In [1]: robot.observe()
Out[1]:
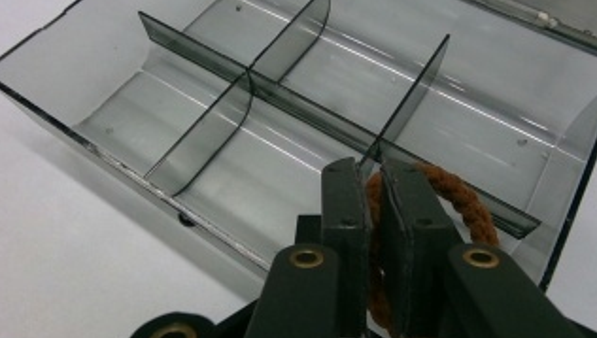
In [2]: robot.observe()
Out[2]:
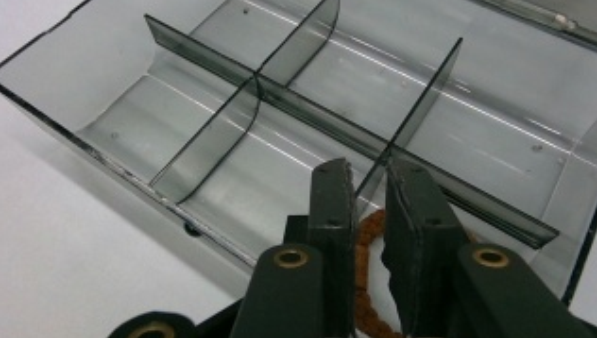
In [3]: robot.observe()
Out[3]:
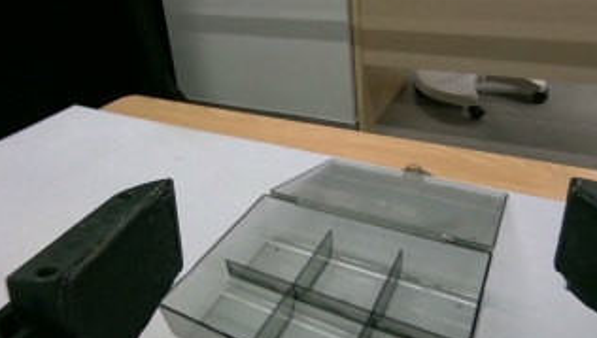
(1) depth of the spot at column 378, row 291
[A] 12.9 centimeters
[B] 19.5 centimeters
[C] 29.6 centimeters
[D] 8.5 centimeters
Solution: C
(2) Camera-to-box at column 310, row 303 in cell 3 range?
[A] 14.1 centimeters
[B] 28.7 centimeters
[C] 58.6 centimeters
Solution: B
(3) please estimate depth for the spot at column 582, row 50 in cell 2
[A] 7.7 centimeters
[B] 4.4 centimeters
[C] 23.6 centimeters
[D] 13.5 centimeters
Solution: D
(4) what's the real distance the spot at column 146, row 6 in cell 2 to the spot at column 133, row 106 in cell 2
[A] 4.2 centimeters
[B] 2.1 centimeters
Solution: A
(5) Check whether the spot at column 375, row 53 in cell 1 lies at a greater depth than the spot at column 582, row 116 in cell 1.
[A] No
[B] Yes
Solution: B
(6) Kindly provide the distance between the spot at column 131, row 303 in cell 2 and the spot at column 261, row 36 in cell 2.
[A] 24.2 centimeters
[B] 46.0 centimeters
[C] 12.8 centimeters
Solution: C
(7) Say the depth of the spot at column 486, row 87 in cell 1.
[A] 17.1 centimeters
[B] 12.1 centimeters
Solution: A
